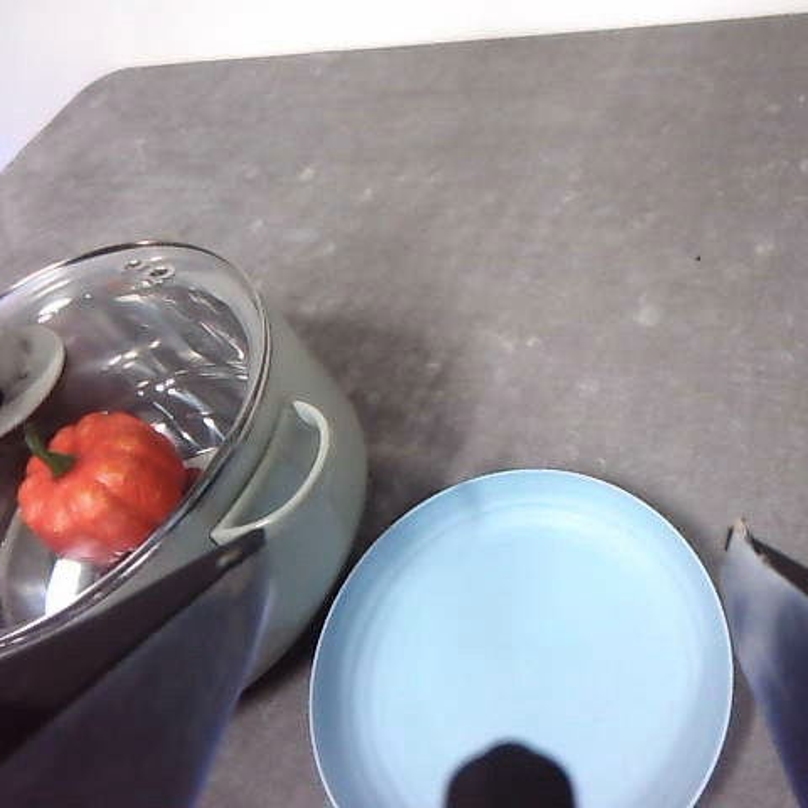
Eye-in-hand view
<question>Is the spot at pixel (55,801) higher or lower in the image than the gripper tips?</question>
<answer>lower</answer>
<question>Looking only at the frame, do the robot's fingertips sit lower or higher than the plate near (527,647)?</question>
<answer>higher</answer>
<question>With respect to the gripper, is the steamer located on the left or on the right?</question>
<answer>left</answer>
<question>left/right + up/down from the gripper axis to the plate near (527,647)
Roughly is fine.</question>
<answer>right by 15 millimeters and down by 177 millimeters</answer>
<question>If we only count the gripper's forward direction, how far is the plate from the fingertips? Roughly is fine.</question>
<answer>around 191 millimeters</answer>
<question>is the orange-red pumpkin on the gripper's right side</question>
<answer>no</answer>
